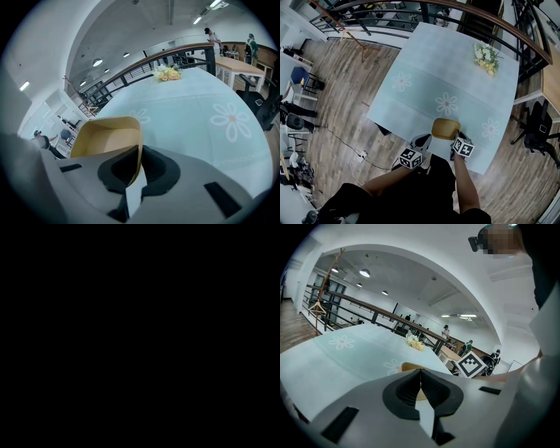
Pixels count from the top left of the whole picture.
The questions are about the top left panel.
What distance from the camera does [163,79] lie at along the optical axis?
45.4 cm

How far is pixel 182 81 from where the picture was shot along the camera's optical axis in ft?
1.179

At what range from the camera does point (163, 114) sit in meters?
0.239

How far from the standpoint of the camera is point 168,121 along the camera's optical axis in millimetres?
208

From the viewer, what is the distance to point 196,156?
0.340ft

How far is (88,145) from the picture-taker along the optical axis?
0.493 feet

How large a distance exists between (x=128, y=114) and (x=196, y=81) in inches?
17.29

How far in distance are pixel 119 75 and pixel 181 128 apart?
1098 millimetres

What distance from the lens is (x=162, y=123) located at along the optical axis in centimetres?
21.2

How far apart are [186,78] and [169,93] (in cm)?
21.4

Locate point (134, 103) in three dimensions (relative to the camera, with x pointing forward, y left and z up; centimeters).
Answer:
(40.7, 4.0, 5.7)

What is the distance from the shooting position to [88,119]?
3.018 metres

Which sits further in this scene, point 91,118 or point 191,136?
point 91,118

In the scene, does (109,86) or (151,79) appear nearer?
(151,79)

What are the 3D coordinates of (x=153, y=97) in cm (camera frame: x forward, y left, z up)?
(35.8, -7.1, 8.2)

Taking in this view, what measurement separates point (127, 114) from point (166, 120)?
21.3 centimetres

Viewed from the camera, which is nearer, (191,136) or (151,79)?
(191,136)
